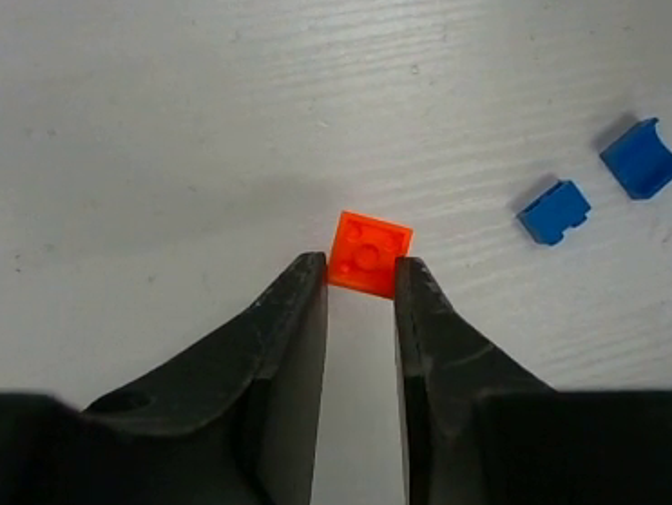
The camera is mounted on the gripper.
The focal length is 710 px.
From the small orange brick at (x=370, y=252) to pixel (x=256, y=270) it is 1.8 inches.
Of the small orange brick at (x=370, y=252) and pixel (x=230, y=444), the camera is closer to pixel (x=230, y=444).
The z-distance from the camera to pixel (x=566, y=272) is 7.4 inches.
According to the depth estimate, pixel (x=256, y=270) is 7.2 inches from the camera.
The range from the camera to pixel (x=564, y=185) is 7.0 inches.
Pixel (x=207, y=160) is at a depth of 7.2 inches.
